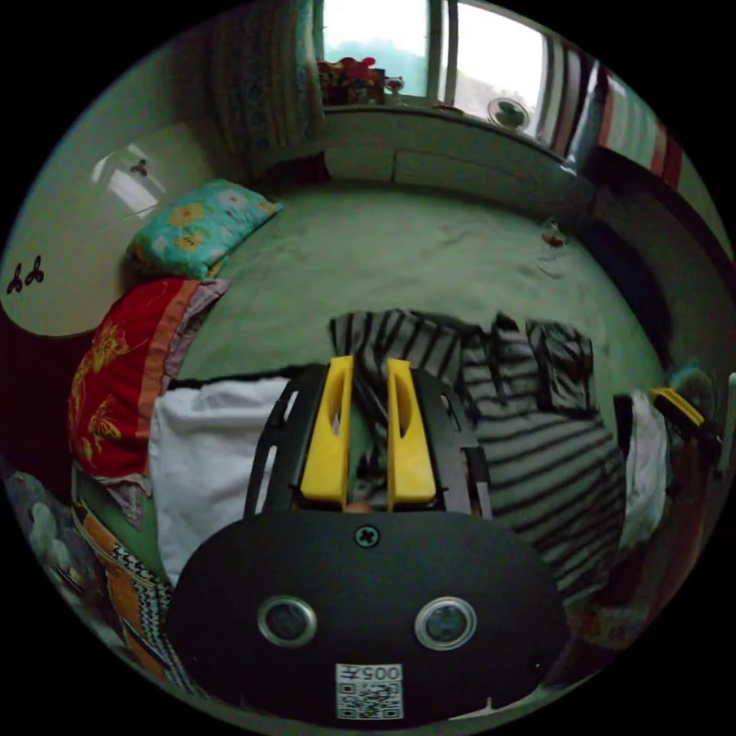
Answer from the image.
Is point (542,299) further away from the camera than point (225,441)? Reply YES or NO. YES
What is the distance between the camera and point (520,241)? 66.1 cm
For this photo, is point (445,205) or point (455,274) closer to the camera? point (455,274)
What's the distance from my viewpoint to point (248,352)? 39.2 cm
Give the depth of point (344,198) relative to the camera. 75.5 cm
